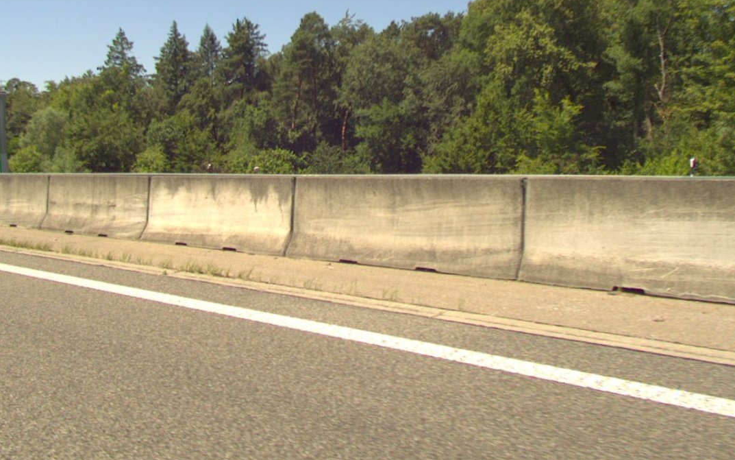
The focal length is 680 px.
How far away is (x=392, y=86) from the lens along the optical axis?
75735 millimetres

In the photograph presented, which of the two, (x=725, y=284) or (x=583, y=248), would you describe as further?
(x=583, y=248)

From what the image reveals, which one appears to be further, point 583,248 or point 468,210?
point 468,210

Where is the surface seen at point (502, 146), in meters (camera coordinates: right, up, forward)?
(7.21, 4.45, 37.91)

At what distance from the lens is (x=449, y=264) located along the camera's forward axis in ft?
28.2

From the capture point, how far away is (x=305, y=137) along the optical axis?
7497 centimetres

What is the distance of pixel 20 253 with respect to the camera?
10.9 meters

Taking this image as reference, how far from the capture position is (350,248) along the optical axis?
9.43 meters

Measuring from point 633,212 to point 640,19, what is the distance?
54.6 m

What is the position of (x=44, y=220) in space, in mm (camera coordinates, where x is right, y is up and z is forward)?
(-6932, 162, 14012)

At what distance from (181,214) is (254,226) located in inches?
71.2

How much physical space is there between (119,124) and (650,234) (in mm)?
59351

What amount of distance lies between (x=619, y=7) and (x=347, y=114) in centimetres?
3064

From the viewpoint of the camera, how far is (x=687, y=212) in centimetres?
727

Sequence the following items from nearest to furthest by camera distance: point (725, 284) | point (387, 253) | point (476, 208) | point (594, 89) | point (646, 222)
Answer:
point (725, 284) → point (646, 222) → point (476, 208) → point (387, 253) → point (594, 89)

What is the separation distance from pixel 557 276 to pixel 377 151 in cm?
6442

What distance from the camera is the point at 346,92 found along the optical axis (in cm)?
7723

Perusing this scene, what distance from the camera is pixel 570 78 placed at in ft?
195

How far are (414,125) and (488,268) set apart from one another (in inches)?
2725

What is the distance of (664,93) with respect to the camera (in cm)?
6489

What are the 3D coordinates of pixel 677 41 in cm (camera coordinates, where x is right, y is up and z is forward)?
(2971, 1788, 6879)

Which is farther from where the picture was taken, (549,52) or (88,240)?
(549,52)

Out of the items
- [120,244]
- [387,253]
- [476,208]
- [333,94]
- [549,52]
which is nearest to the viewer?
[476,208]
